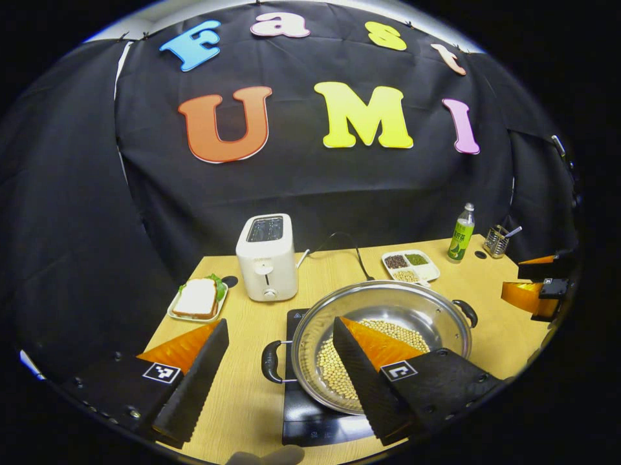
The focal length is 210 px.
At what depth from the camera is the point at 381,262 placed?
0.59 m

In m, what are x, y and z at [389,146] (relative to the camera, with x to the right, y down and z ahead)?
(0.275, -0.327, 0.615)

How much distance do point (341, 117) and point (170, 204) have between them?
0.65 meters

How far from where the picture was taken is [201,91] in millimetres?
437

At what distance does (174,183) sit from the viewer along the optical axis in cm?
54.6

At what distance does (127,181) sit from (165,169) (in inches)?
6.74

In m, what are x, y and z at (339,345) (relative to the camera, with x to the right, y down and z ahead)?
(0.023, 0.088, 0.123)

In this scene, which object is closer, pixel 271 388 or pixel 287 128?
pixel 271 388

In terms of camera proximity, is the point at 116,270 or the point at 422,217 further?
the point at 422,217

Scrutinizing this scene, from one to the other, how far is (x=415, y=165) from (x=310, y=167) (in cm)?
38.8

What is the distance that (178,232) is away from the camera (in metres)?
0.61

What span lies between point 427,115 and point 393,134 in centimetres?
20.5

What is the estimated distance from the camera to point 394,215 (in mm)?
720

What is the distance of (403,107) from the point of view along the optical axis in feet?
1.81

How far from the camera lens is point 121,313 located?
41.4cm

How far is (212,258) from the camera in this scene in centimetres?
61.8

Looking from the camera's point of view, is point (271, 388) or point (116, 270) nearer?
point (271, 388)
